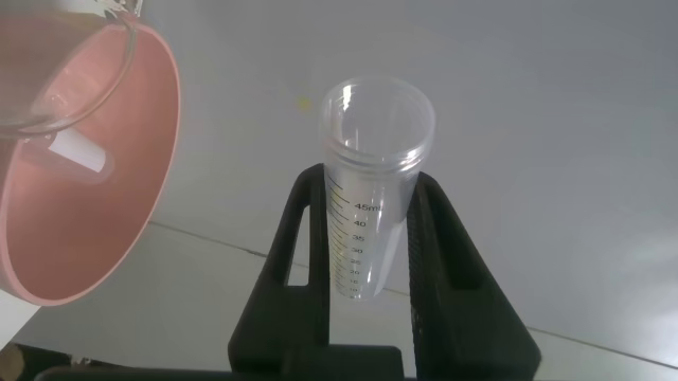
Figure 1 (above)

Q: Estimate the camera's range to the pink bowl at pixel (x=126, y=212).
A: 23.7 cm
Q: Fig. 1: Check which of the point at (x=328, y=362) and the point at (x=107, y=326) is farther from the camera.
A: The point at (x=107, y=326)
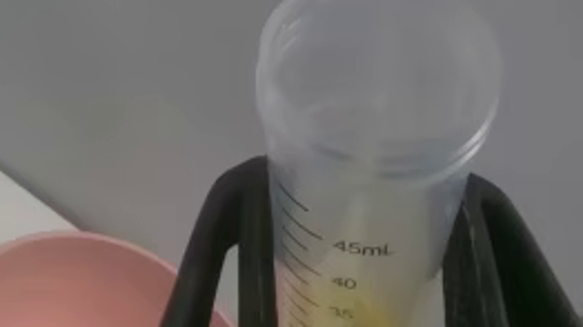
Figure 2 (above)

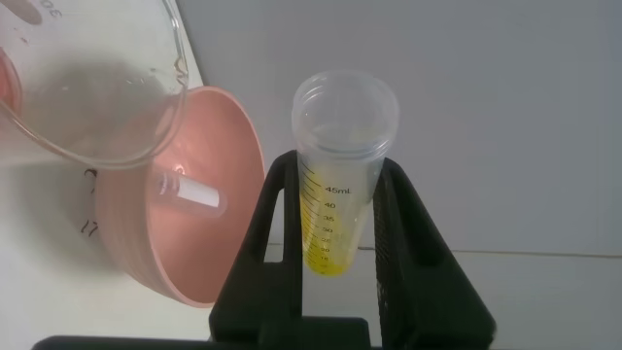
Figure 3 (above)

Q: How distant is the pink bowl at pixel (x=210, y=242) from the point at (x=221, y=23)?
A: 20.0 cm
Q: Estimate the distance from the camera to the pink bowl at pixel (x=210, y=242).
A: 27.0 cm
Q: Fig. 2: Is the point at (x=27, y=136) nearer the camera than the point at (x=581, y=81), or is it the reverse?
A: The point at (x=581, y=81)
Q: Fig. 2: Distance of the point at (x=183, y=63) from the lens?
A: 33.4 cm
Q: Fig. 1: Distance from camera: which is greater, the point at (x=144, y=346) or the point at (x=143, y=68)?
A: The point at (x=144, y=346)
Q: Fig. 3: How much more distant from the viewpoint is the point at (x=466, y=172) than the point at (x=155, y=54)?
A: 7.1 cm
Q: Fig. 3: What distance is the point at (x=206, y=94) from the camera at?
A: 21.8 cm
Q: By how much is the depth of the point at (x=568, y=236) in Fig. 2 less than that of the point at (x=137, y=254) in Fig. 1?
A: 6.7 cm
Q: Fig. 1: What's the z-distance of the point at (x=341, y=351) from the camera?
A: 6.6 cm
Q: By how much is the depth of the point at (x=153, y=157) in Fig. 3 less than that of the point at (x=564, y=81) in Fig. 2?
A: 16.2 cm
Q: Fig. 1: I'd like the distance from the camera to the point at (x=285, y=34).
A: 27.1 cm
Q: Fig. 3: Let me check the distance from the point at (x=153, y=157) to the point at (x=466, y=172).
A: 30.1 cm
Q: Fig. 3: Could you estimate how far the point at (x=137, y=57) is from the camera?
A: 24.4 cm
